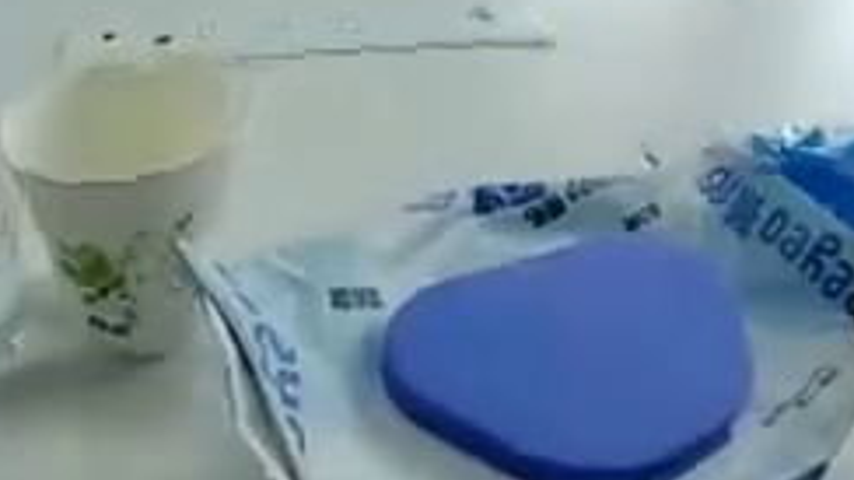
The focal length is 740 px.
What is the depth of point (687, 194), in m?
0.226
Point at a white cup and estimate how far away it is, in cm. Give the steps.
Position in the image: (120, 145)
Endpoints: (80, 305), (133, 62)
Size in the image = √((133 - 80)² + (305 - 62)²) = 249 px
True size ≈ 7.9 cm
Distance from the camera = focal length × true size / size in the image = 740 × 7.9 / 249 = 23.5 cm
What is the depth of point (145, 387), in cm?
23.6
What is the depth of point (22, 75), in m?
0.384
